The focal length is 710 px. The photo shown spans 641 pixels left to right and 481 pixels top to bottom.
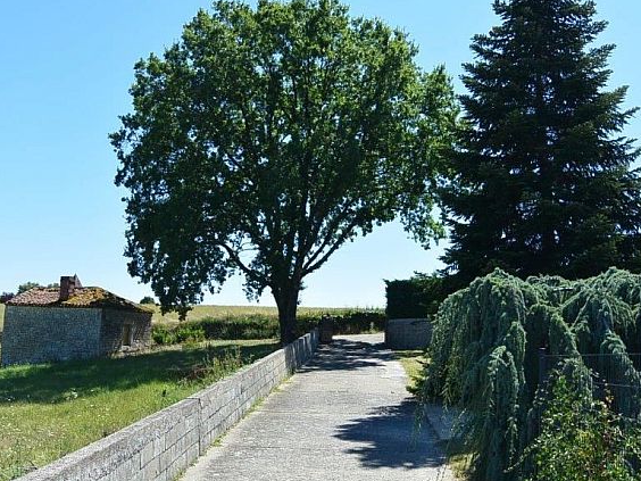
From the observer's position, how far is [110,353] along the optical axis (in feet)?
138

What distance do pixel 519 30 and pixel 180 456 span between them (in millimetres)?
12564

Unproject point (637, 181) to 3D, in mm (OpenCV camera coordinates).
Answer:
(7327, -1369, 16352)

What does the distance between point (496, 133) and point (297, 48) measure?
1752 cm

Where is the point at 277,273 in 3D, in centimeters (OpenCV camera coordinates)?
(-203, 157, 3412)

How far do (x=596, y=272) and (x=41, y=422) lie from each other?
12267 mm

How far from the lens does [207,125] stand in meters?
31.6

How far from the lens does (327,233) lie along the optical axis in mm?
35657

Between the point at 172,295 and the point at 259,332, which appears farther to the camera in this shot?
the point at 259,332

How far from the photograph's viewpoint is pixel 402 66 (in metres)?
32.8

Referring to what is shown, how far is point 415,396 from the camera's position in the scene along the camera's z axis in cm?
1621

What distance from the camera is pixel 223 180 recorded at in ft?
108

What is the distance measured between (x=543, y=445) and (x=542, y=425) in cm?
91

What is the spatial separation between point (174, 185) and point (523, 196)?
1901 centimetres

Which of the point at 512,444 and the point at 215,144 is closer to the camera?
the point at 512,444

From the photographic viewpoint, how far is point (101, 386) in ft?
78.4

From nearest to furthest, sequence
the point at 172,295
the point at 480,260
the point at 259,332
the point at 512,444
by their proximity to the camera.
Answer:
the point at 512,444, the point at 480,260, the point at 172,295, the point at 259,332

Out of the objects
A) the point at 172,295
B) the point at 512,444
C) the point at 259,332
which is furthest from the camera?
the point at 259,332

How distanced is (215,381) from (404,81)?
2230 cm

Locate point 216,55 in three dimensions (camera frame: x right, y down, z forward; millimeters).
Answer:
(-4558, -8127, 31206)

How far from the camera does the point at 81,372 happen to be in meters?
30.8

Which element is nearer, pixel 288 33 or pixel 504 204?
pixel 504 204

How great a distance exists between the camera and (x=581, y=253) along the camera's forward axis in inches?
594
